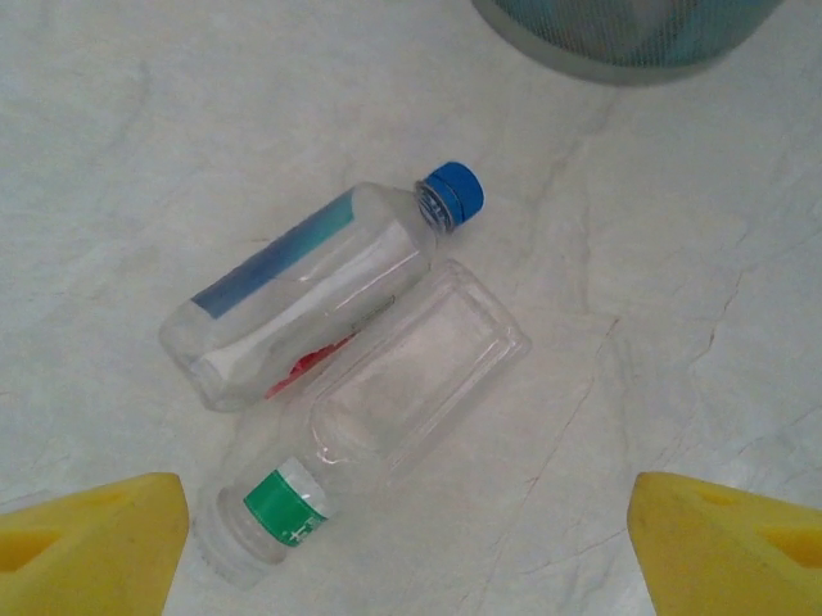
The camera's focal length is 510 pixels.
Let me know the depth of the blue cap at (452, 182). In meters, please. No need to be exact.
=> roughly 0.25 m
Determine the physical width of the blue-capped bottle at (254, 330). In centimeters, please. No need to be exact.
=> roughly 5 cm
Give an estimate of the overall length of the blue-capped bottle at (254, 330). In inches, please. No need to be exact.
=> roughly 6 in
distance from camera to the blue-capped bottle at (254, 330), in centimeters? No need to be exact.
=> roughly 22 cm
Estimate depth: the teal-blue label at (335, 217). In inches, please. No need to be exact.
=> roughly 9 in
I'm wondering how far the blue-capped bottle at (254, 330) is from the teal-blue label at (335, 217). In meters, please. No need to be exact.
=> roughly 0.06 m
